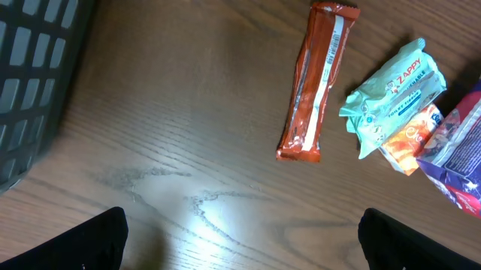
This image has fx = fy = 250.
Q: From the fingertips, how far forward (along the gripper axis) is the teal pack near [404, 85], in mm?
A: Around 180 millimeters forward.
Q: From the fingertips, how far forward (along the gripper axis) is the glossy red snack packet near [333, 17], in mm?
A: Around 211 millimeters forward.
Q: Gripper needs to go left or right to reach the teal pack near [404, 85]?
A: Easy: right.
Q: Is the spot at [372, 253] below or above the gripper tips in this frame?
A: The spot at [372, 253] appears below the gripper tips in the frame.
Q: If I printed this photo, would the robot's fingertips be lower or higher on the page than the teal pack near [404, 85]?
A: The robot's fingertips are lower in the photo.
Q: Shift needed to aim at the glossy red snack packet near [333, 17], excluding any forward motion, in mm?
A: Approximately 95 millimeters to the right and 72 millimeters up.
